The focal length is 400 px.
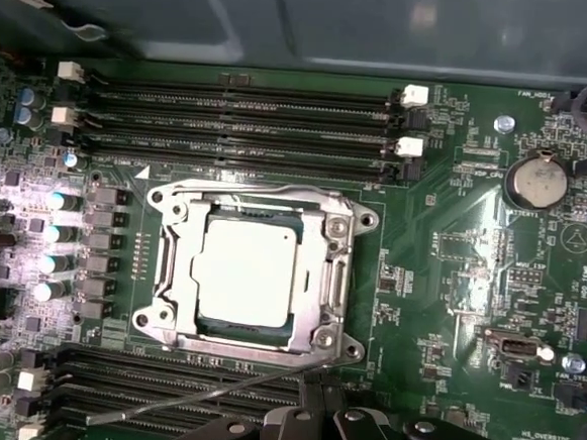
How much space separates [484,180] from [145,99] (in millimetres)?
154

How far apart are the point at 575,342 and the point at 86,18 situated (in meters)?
0.238

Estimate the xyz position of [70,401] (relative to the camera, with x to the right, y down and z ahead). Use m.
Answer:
(-0.099, 0.081, 0.176)

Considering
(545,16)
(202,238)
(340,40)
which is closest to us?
(545,16)

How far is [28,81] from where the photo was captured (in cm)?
19.2

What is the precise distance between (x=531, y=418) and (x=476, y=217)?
8.4 centimetres

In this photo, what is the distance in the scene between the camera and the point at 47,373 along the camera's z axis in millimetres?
169

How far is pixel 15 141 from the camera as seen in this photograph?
191 mm

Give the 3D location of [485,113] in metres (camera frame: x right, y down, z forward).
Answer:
(0.081, -0.045, 0.168)

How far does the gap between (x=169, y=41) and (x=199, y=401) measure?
15.8cm

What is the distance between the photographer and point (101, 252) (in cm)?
18.2

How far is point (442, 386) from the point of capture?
165 millimetres

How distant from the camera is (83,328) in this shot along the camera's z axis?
18.3 centimetres

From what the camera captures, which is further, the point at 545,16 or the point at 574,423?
the point at 574,423

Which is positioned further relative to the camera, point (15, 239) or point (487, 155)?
point (15, 239)

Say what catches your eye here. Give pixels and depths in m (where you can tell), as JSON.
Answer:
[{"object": "cpu cover", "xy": [334, 273], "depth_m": 0.165}, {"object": "thin wire locking lever", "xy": [192, 401]}]

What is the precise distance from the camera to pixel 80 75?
6.77 inches

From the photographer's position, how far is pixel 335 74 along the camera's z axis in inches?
6.86
